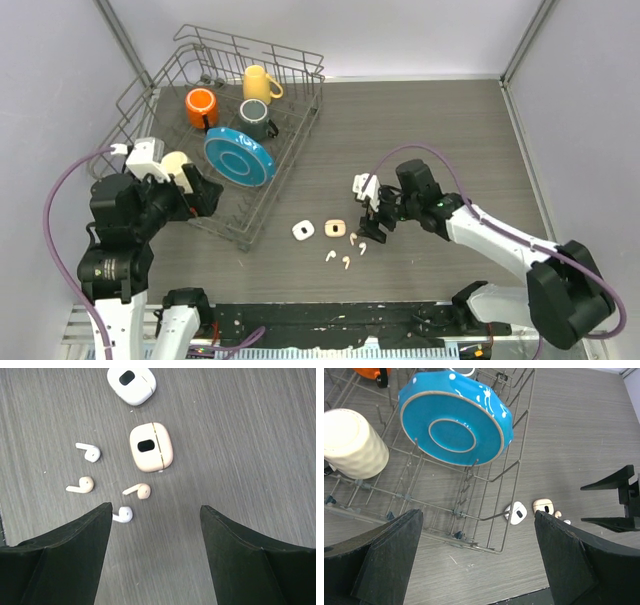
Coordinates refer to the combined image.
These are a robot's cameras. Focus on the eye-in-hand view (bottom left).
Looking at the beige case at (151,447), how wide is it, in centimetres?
Roughly 4.4 cm.
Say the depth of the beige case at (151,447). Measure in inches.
Approximately 8.2 in.
